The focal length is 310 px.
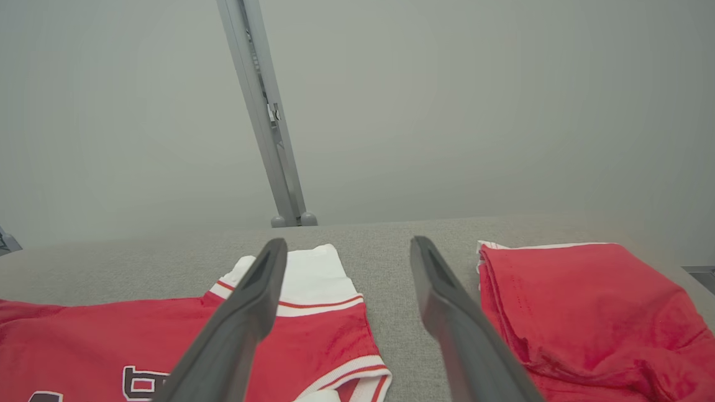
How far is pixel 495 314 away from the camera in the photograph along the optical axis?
210 millimetres

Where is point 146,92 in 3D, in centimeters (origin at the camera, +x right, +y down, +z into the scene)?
(-45.4, -23.5, 64.8)

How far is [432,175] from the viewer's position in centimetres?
66.5

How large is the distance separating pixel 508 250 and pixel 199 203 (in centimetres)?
72.5

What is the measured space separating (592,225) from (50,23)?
103.8cm

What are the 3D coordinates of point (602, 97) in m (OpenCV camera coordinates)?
(0.432, -0.182, 0.558)

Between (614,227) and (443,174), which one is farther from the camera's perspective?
(443,174)

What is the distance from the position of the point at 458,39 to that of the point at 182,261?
562 millimetres

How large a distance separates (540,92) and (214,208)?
75.0 cm

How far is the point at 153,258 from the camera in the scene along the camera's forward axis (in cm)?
40.4

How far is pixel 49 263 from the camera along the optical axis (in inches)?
17.14

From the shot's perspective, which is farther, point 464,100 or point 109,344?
point 464,100

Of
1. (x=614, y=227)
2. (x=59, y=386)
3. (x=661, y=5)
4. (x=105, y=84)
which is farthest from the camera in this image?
(x=105, y=84)

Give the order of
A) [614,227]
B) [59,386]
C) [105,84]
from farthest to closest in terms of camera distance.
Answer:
1. [105,84]
2. [614,227]
3. [59,386]

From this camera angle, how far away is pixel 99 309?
30.3 cm

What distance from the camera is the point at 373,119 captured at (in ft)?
2.062

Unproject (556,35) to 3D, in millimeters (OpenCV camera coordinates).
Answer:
(330, -275, 528)

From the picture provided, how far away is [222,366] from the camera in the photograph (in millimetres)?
59

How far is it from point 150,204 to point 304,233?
0.596 m

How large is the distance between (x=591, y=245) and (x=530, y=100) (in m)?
0.393

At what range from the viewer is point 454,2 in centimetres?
52.8

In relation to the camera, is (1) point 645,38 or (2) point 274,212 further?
(2) point 274,212

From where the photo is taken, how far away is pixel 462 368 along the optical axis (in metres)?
0.064
